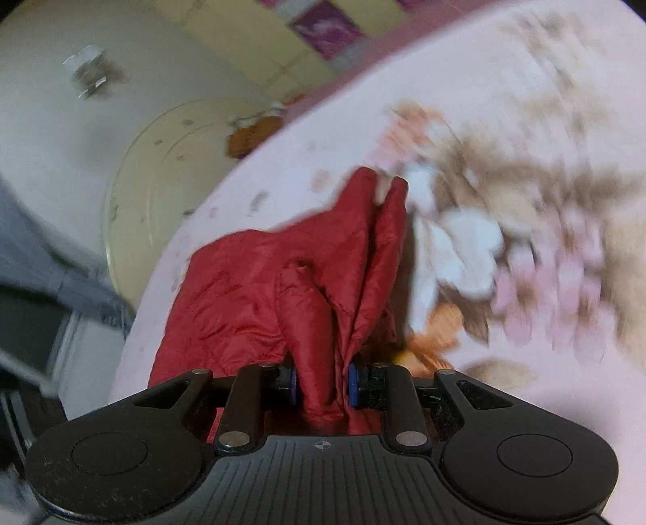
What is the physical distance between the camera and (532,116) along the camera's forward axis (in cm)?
18.0

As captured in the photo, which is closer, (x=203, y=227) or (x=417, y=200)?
(x=417, y=200)

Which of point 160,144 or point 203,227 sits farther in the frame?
point 160,144

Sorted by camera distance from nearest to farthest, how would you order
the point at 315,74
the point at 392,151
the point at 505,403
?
1. the point at 505,403
2. the point at 392,151
3. the point at 315,74

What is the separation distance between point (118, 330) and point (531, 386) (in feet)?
4.349

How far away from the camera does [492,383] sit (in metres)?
0.132

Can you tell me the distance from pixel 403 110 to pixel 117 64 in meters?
1.973

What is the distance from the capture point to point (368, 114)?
36.3 centimetres

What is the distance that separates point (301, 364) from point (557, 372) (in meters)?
0.122

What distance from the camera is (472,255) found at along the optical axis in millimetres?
175

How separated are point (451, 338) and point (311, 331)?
0.091m

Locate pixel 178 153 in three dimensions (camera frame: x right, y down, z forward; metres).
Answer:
(-0.788, -0.686, 1.395)

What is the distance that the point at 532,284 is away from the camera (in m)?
0.139

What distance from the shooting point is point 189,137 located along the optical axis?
1.471 m

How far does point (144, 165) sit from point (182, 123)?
16.53 inches

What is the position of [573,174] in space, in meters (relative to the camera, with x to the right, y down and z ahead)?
(0.163, -0.070, 0.140)

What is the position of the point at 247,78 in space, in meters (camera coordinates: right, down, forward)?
(-0.643, -1.670, 2.044)

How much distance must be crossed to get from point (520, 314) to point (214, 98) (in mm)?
2181

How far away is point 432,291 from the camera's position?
7.32 inches

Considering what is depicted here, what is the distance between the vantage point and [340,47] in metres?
1.802

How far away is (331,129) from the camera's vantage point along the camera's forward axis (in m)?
0.414

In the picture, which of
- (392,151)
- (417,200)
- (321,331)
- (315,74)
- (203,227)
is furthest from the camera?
(315,74)

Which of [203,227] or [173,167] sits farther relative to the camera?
[173,167]
